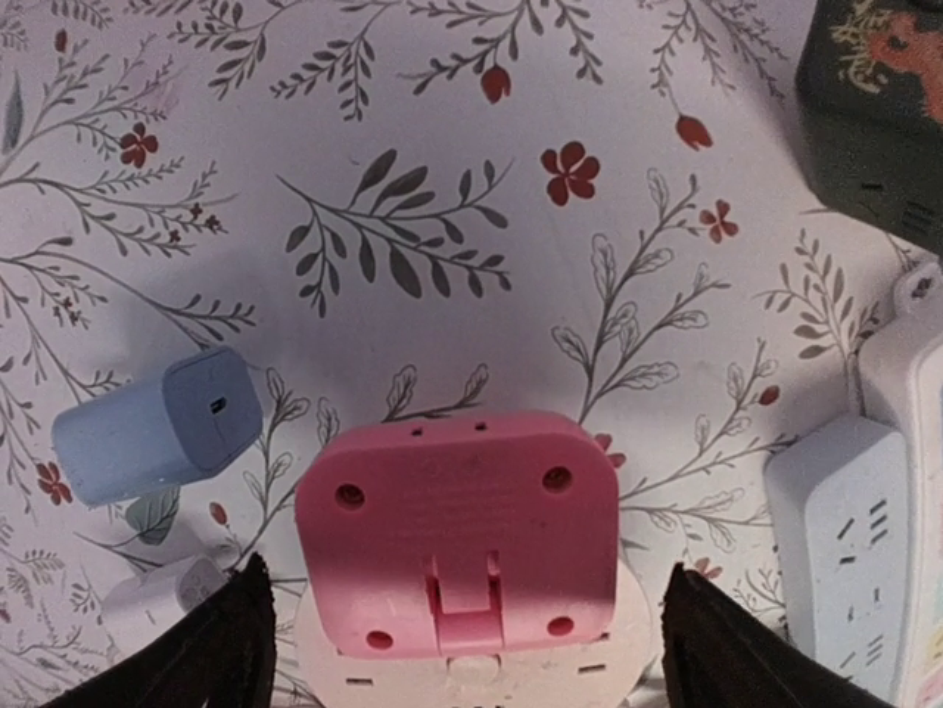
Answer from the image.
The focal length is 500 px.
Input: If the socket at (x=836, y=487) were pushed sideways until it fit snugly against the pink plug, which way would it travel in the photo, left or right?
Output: Left
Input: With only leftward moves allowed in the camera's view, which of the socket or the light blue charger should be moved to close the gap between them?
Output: The socket
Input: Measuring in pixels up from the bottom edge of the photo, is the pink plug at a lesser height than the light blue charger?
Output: Yes
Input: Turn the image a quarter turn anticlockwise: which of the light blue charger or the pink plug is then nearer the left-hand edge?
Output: The light blue charger
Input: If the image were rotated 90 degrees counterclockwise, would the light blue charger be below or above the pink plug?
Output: Below
